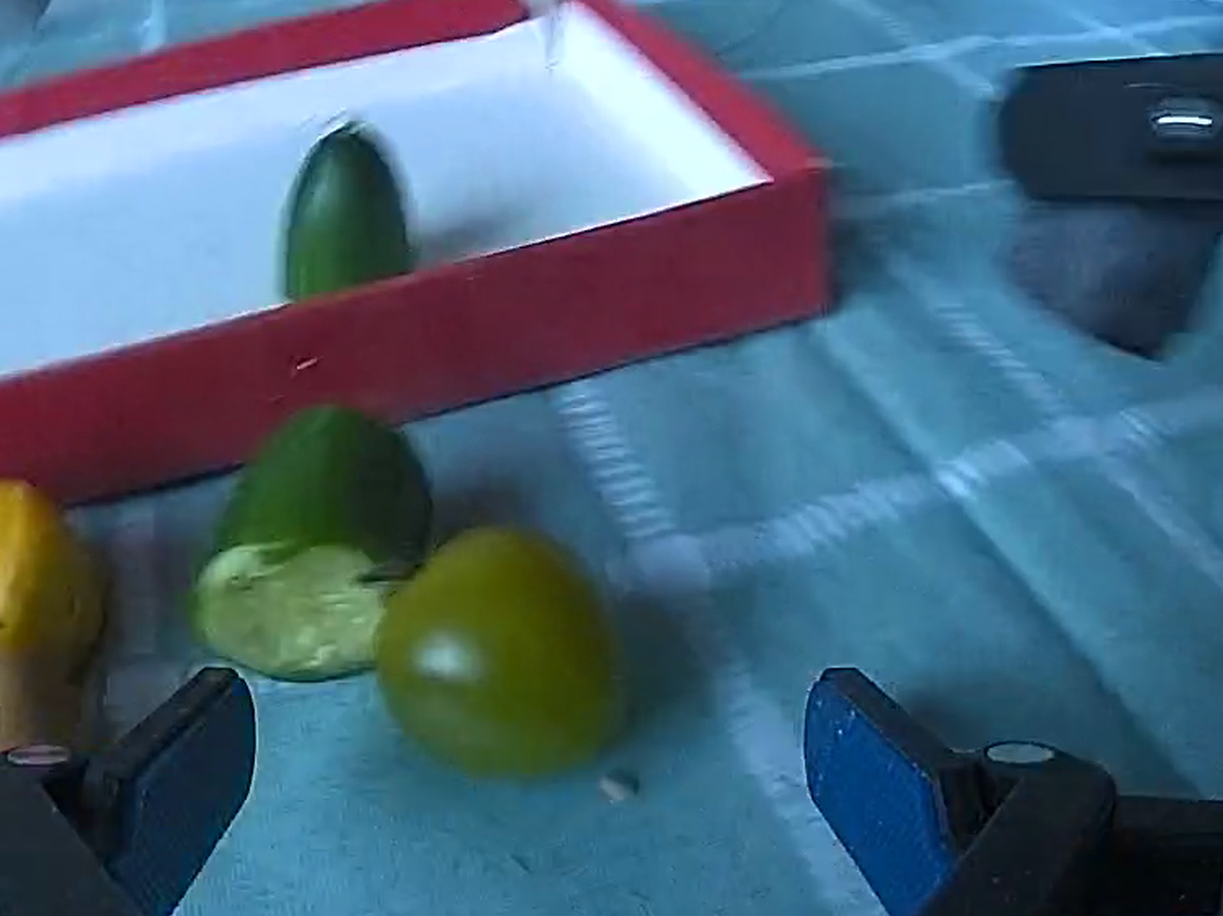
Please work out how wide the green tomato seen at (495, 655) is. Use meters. 0.033 meters
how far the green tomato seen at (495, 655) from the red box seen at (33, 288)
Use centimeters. 20.7 centimeters
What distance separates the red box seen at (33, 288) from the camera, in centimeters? 30.7 centimeters
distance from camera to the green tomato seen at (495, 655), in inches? 6.2 inches
